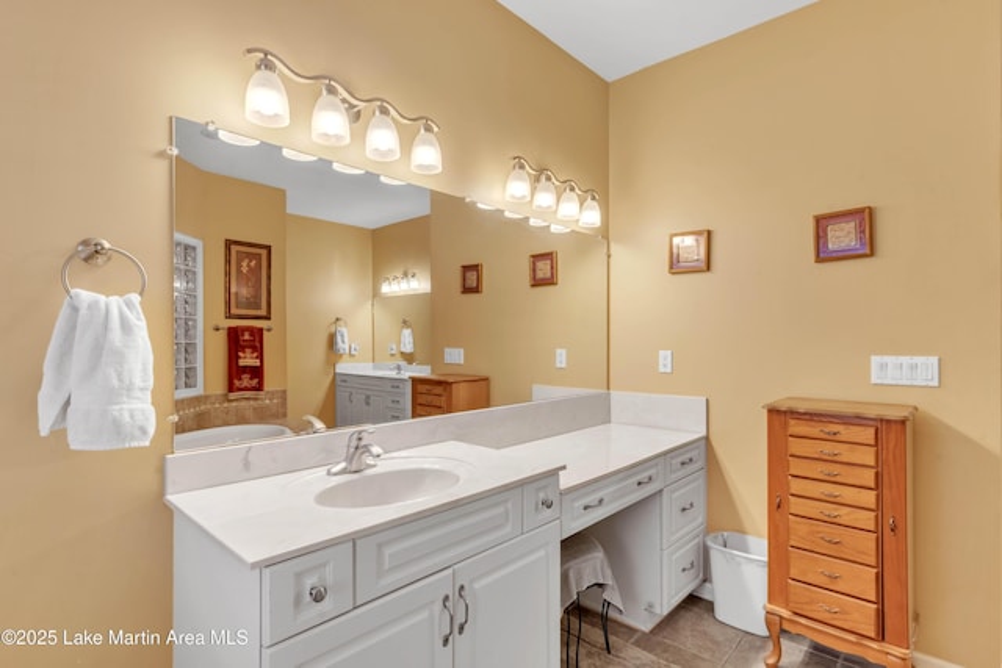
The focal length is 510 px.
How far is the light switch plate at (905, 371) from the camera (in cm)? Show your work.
Opposite edges: (870, 370), (940, 372)
Actual size ≈ 27.0 cm
Size in the image = sqrt((940 - 870)^2 + (372 - 370)^2) = 70 px
Distance = focal length * actual size / size in the image = 510 * 27.0 / 70 = 196.7 cm
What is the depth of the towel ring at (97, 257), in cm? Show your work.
Opposite edges: (60, 270), (147, 273)
Actual size ≈ 20.3 cm
Size in the image = sqrt((147 - 60)^2 + (273 - 270)^2) = 87 px
Distance = focal length * actual size / size in the image = 510 * 20.3 / 87 = 119.0 cm
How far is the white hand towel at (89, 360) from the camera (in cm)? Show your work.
Opposite edges: (94, 292), (94, 451)
Actual size ≈ 33.3 cm
Size in the image = 451 - 292 = 159 px
Distance = focal length * actual size / size in the image = 510 * 33.3 / 159 = 106.8 cm
